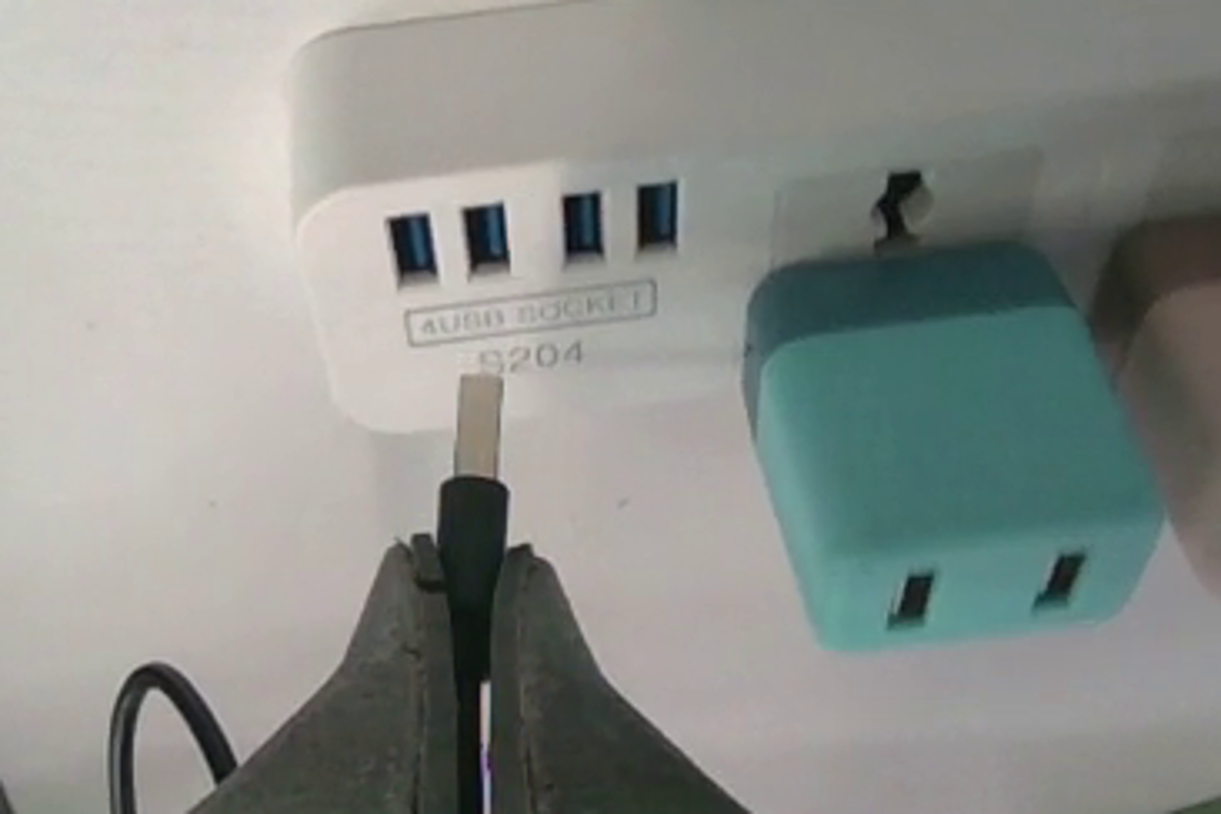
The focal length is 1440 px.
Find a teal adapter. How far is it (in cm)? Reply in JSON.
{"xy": [945, 452], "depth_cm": 16.4}
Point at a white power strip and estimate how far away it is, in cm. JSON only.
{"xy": [572, 161], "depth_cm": 17.3}
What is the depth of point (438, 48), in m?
0.185
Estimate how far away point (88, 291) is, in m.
0.225
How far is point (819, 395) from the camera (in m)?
0.175
